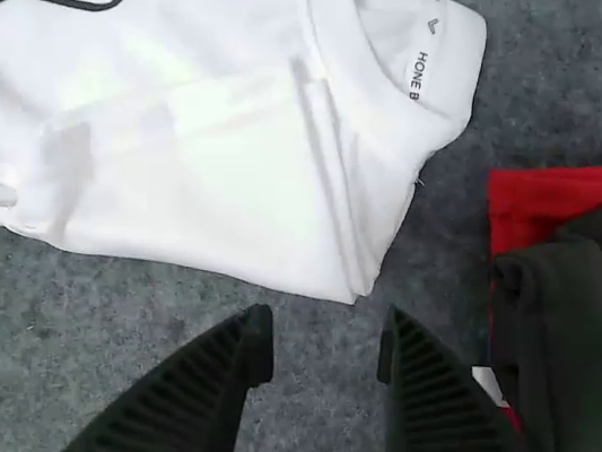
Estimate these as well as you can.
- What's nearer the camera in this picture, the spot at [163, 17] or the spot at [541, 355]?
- the spot at [541, 355]
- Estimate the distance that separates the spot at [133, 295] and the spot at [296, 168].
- 3.4 inches
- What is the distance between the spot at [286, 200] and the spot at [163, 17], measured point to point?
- 3.4 inches
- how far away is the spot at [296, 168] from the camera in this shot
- 7.6 inches
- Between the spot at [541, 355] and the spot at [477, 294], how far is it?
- 2.7 inches
